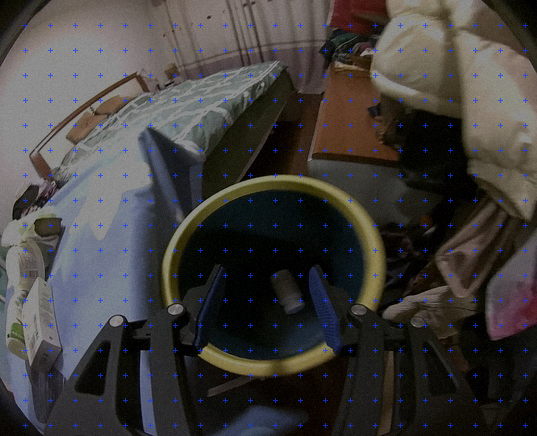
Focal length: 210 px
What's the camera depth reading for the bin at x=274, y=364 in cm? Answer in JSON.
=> {"answer_cm": 12.5}
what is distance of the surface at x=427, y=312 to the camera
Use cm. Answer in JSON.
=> {"answer_cm": 23.7}
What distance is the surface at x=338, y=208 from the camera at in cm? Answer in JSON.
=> {"answer_cm": 23.0}
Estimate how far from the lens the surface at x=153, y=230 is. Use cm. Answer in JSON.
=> {"answer_cm": 21.8}
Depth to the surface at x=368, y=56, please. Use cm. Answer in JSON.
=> {"answer_cm": 103.2}
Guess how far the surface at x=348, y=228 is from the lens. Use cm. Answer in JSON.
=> {"answer_cm": 22.4}
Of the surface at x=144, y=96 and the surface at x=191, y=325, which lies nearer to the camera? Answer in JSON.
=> {"answer": "surface at x=191, y=325"}
